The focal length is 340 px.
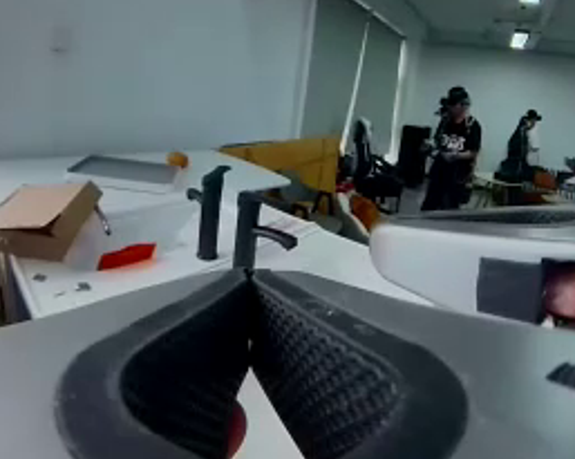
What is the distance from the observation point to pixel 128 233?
76.4 centimetres

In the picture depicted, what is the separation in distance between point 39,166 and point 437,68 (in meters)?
5.624

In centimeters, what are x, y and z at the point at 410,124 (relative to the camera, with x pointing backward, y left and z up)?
(-541.6, -211.7, 166.4)

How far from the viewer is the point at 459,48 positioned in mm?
4602

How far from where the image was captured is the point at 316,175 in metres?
3.370

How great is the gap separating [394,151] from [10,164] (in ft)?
18.218

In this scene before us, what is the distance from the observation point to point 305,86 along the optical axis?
2.768 meters

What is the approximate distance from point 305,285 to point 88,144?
5.311 ft

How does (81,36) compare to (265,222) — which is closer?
(265,222)

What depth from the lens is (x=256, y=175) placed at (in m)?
1.505

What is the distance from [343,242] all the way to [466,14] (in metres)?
5.120

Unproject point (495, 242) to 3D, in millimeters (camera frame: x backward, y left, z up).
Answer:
(-112, -71, -8)

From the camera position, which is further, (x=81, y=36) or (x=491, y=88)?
(x=491, y=88)

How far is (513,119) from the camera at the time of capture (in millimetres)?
4620

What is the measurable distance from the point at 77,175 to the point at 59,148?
411 millimetres

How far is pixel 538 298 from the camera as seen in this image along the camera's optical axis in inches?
4.09

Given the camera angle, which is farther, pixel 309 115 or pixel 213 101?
pixel 309 115

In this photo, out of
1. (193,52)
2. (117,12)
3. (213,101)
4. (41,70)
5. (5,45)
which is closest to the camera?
(5,45)

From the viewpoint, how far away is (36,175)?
0.995 m

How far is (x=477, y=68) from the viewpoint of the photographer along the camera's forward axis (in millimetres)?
4597

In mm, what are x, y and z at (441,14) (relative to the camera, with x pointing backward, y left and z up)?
(-4311, -2530, 3112)

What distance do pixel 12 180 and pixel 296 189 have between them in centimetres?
214.4

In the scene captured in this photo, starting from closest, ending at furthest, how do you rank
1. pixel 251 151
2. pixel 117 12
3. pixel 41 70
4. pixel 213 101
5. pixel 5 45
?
pixel 5 45
pixel 41 70
pixel 117 12
pixel 213 101
pixel 251 151
